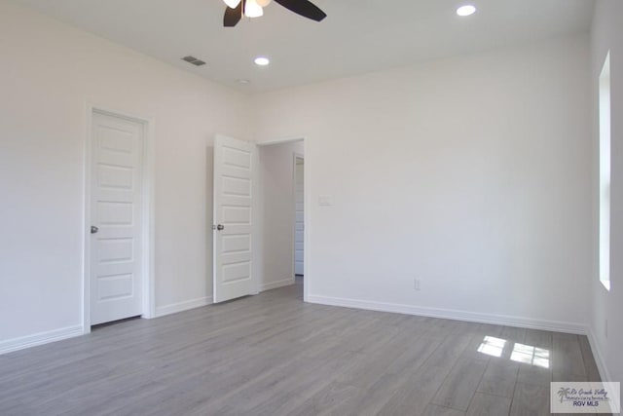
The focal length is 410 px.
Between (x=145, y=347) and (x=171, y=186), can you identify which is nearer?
(x=145, y=347)

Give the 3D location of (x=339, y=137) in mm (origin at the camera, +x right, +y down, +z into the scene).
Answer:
(344, -870, 5062)

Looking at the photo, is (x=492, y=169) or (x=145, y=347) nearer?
(x=145, y=347)

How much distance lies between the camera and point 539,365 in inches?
117

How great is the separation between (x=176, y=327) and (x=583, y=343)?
12.0 ft

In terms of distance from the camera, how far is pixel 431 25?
3.68 metres

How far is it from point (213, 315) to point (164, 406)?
7.26ft

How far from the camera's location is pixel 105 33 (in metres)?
3.88

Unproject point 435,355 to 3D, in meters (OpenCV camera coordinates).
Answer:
(0.97, 1.15, 3.19)

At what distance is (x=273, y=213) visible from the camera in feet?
20.5

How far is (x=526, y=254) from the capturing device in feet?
13.0

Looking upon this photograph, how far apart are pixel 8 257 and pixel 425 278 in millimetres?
3888

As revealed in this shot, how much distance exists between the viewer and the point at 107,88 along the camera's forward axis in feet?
13.2

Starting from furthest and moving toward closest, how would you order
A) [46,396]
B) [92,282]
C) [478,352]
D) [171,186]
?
[171,186]
[92,282]
[478,352]
[46,396]

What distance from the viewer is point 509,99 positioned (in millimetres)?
4059

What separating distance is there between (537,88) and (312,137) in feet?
8.38

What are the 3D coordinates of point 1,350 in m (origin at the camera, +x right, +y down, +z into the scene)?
(-2.43, 1.11, 3.20)

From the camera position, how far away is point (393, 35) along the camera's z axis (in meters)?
3.89

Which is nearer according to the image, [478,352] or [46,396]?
[46,396]

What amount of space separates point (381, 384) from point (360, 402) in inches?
12.4

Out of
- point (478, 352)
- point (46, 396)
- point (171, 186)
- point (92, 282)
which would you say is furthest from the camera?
point (171, 186)

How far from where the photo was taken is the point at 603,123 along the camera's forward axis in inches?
121

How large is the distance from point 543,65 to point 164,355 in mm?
4271
